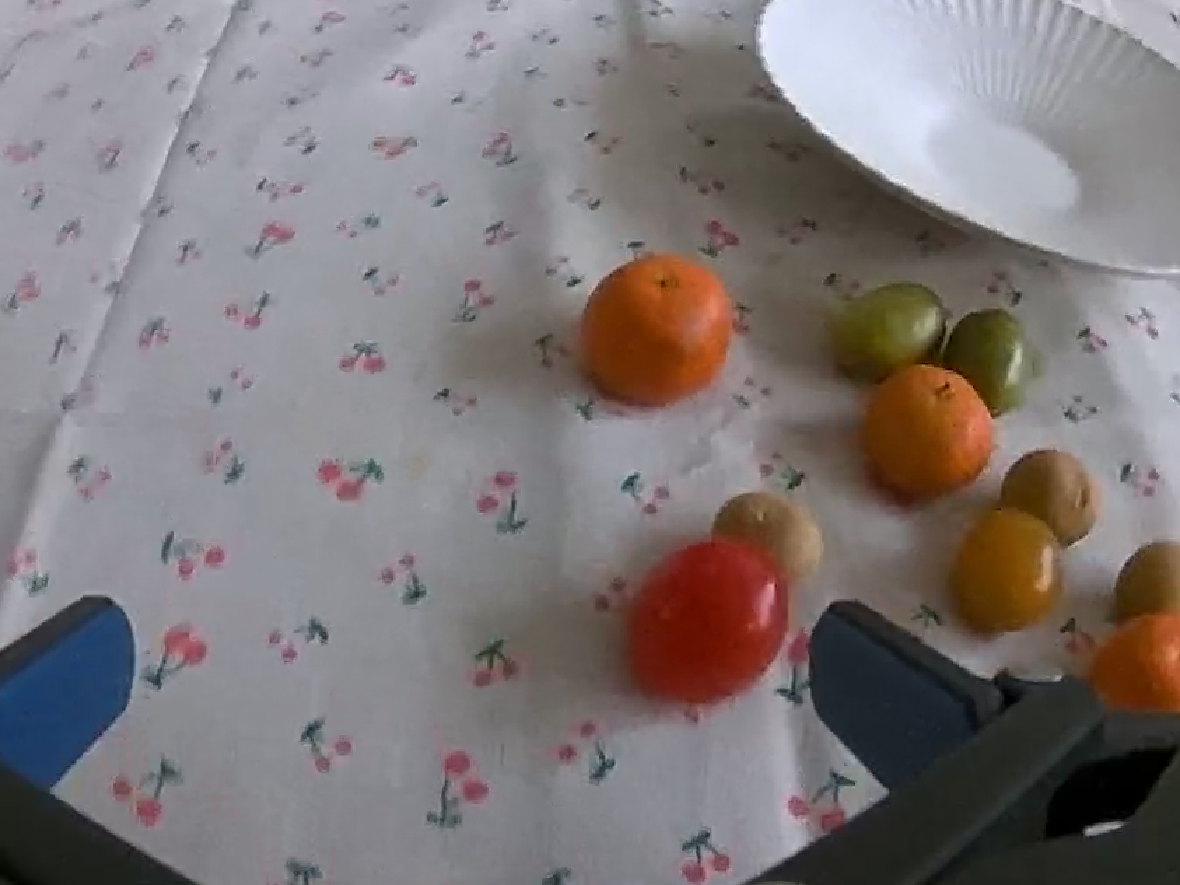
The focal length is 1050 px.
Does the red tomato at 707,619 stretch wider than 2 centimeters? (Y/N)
Y
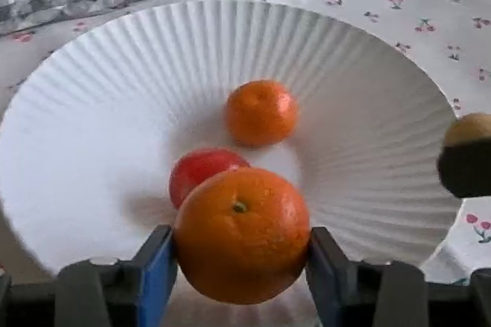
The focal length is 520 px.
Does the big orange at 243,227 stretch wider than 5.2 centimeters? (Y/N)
N
